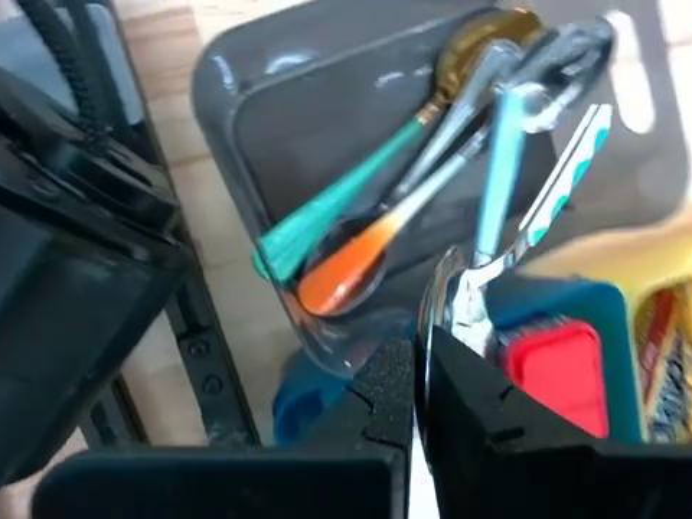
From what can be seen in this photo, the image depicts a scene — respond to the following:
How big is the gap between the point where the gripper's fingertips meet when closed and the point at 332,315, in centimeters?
14.1

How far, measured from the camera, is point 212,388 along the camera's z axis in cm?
23.9

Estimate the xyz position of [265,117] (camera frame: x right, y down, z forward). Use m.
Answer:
(-0.042, -0.075, 0.248)

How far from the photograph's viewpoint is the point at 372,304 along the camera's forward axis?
26.2 centimetres

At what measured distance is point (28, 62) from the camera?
20.0 cm

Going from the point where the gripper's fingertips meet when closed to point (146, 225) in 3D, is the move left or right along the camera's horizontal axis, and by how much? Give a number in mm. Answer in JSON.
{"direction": "left", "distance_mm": 62}

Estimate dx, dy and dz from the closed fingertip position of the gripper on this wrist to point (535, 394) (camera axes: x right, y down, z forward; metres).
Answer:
(0.073, 0.043, 0.103)

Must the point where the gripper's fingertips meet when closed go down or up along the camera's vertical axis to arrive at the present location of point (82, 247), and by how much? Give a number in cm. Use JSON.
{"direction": "up", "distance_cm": 2.2}

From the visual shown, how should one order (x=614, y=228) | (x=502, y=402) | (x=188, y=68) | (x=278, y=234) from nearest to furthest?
(x=502, y=402) < (x=278, y=234) < (x=188, y=68) < (x=614, y=228)

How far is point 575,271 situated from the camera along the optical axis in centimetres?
30.3

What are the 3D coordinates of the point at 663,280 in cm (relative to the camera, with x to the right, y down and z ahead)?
(16.9, 1.1, 23.8)

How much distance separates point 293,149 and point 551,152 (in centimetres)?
15.7

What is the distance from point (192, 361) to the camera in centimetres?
23.6

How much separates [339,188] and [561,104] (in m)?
0.120

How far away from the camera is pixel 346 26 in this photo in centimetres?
24.8

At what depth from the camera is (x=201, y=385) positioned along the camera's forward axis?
23.7 centimetres

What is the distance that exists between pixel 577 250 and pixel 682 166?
0.097 meters

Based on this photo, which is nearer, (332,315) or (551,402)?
(551,402)

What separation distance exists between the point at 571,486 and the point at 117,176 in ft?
0.342

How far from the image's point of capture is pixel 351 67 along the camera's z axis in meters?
0.252

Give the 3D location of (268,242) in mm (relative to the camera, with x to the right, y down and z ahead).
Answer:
(-33, -7, 203)

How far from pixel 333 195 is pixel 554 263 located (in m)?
0.168

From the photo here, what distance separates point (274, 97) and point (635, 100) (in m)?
0.228

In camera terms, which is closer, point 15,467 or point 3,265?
point 3,265

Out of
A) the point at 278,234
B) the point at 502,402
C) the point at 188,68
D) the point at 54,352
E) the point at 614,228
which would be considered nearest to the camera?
the point at 502,402

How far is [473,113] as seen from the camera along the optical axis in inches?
9.67
